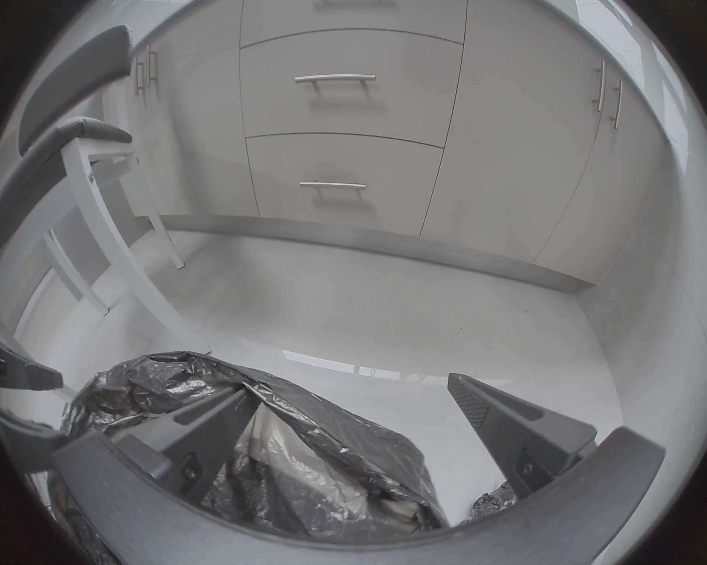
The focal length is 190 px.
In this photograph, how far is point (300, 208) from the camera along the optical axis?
0.470 metres

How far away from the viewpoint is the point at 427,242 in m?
0.524

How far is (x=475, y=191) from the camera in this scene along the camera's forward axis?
35.8 centimetres

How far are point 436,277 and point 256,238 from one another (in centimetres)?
61.1

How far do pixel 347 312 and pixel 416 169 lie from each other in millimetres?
349

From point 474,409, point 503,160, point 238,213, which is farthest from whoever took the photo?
point 238,213

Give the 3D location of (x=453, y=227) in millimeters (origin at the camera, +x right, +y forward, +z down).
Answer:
(248, 431, -140)

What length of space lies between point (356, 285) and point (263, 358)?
10.98 inches

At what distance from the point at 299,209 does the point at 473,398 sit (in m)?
0.513

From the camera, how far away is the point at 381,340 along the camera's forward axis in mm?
387

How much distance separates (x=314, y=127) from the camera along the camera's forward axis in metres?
0.326

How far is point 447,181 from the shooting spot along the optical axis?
1.184 ft

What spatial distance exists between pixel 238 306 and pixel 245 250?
0.237 metres

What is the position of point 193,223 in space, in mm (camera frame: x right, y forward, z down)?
(-655, 613, -244)

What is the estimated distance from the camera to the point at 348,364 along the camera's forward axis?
34.4 centimetres

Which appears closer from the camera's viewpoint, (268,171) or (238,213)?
(268,171)

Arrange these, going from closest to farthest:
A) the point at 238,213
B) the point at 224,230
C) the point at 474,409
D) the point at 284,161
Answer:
the point at 474,409 → the point at 284,161 → the point at 238,213 → the point at 224,230

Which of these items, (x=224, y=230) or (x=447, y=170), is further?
(x=224, y=230)

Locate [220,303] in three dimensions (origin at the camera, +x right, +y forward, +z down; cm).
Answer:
(-33.7, 41.8, 5.1)

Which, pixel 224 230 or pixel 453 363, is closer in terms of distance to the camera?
pixel 453 363

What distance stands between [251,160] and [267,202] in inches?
4.65

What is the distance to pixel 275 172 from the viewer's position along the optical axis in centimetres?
40.8

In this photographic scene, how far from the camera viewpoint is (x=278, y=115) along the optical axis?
0.311 meters
